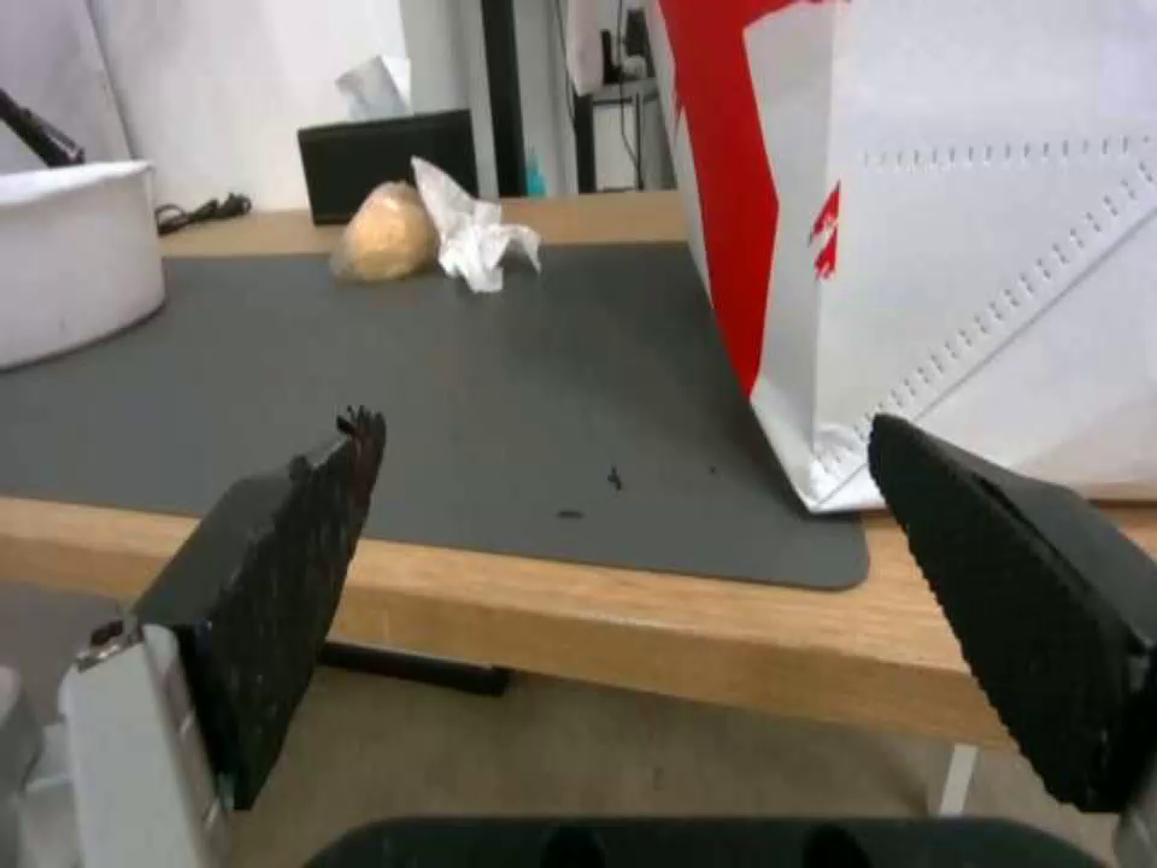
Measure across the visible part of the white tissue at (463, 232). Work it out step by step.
True span ~ 6.8 cm
Edge pixels: (442, 266), (484, 202)
Span in the image = sqrt((484 - 442)**2 + (266 - 202)**2) = 77 px
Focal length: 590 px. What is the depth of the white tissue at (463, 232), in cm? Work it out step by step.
Depth = focal length * true span / span in the image = 590 * 6.8 / 77 = 52.1 cm
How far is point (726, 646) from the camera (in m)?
0.198
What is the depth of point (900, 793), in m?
1.031
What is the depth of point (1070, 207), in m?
0.184
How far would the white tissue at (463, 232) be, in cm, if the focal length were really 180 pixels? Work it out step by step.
Depth = focal length * true span / span in the image = 180 * 6.8 / 77 = 15.9 cm
